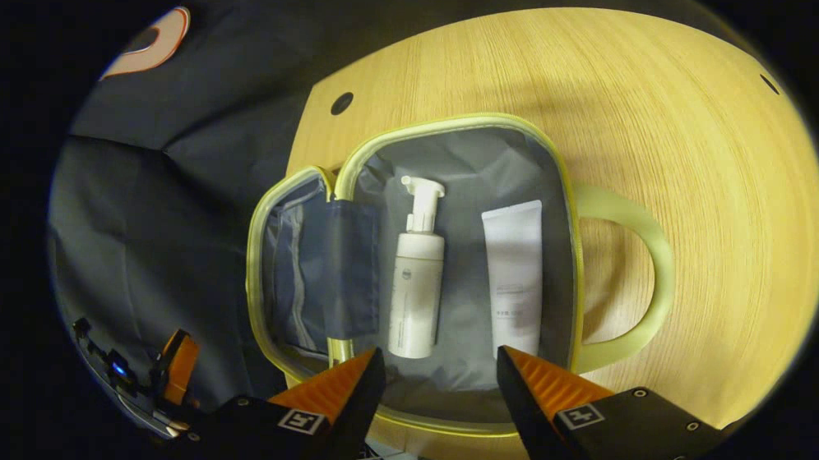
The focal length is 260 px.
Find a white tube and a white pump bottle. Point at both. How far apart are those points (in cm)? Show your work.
White tube: pixel (509, 223), depth ≈ 21.1 cm
White pump bottle: pixel (421, 246), depth ≈ 23.1 cm
Offset in the image plane ≈ 7.7 cm
Depth offset = 23.1 − 21.1 = 2.0 cm
Total distance = √(offset in the image plane² + depth offset²) = √(7.7² + 2.0²) = 8.0 cm
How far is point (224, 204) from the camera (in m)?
0.385
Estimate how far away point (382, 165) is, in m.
0.261
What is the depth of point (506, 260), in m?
0.205
